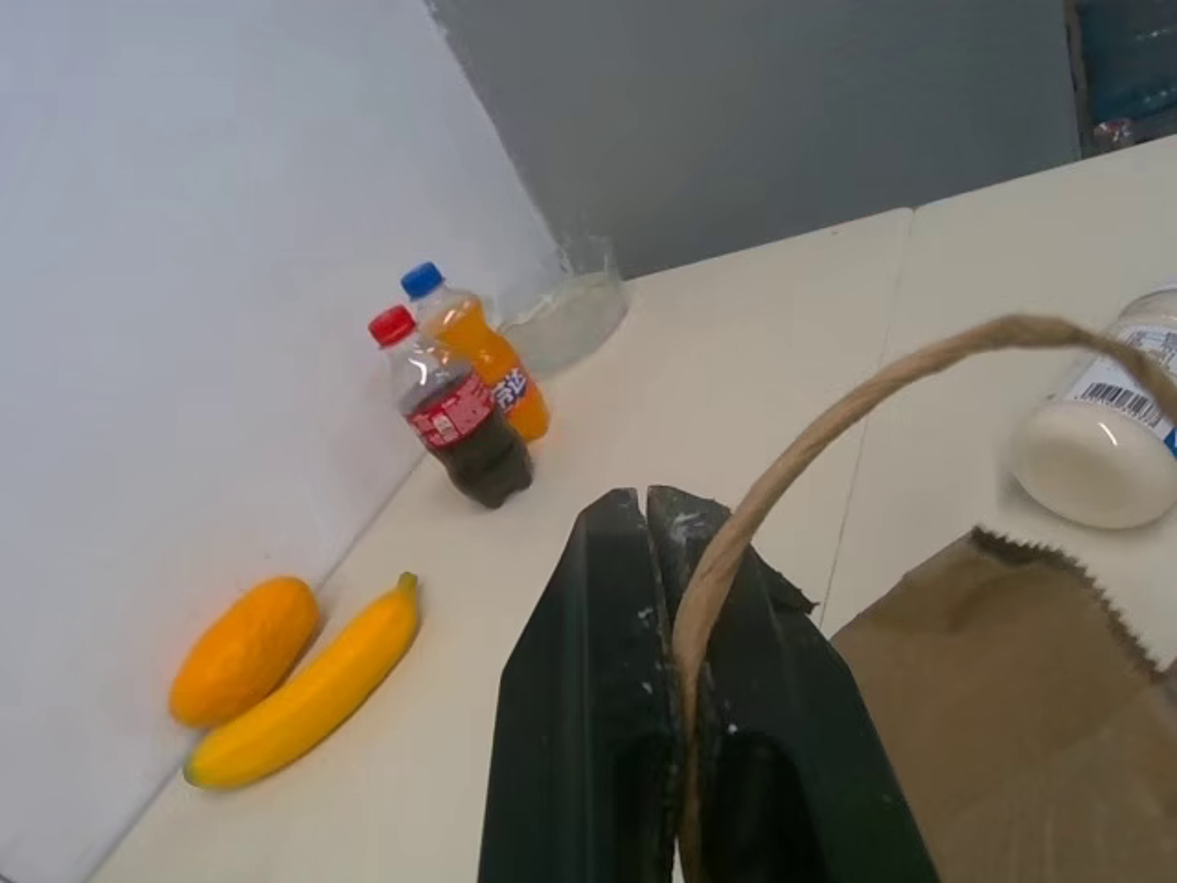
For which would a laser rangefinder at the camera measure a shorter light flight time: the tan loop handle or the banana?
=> the tan loop handle
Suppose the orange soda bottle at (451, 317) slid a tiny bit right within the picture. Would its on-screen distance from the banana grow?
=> yes
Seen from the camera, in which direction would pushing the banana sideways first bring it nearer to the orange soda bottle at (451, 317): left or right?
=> right
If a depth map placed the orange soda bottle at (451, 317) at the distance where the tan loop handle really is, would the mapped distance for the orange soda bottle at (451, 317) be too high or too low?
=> too low
